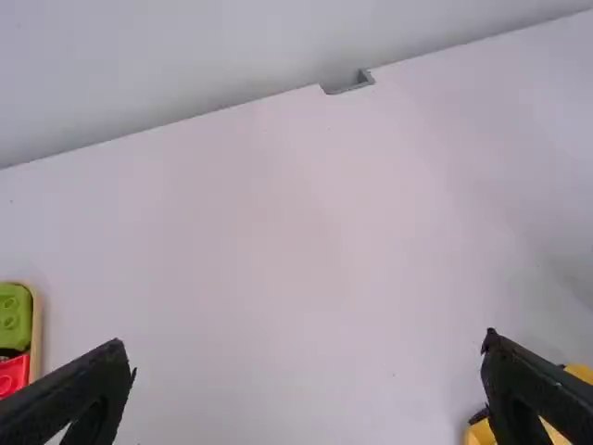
Looking from the camera, how much further away is the surface at x=118, y=110 than the surface at x=376, y=341 in inches? Tell me briefly. -> Roughly 6.1 inches farther from the camera.
If you measured straight from the surface at x=376, y=341 to the surface at x=432, y=88 with a ruler, what would you get in inches? Tell me briefly. -> Around 12.7 inches, point to point.
From where this photo was taken, how far away is the surface at x=531, y=260 in inches? Tell me briefly. -> Estimated at 11.7 inches.
Check the photo: how much farther is the surface at x=432, y=88 than the surface at x=299, y=400 in inches? Tell me briefly. -> The surface at x=432, y=88 is farther by 7.6 inches.
From where this photo was taken, how far away is the surface at x=206, y=379 in inches? Tell me briefly. -> 10.2 inches from the camera.
How far away from the viewer does the surface at x=73, y=329 sit in inches? Tell me briefly. -> 11.2 inches, roughly.
Report the point-to-point distance between the surface at x=206, y=379 and the surface at x=299, y=400. [inches] Tell me briefly. -> Roughly 2.7 inches.
